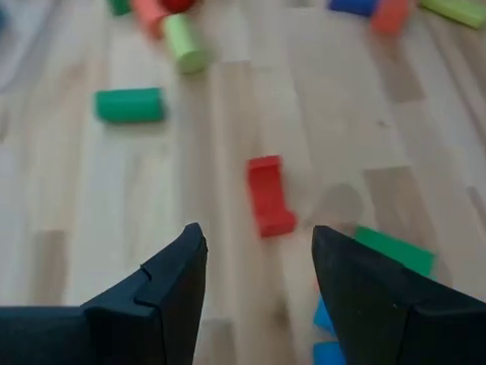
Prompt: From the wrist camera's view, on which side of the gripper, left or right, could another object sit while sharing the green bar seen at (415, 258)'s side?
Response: Right.

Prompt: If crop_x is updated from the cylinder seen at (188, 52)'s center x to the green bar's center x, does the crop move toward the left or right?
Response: Right.

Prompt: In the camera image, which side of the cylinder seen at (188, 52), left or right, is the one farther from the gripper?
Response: Left.

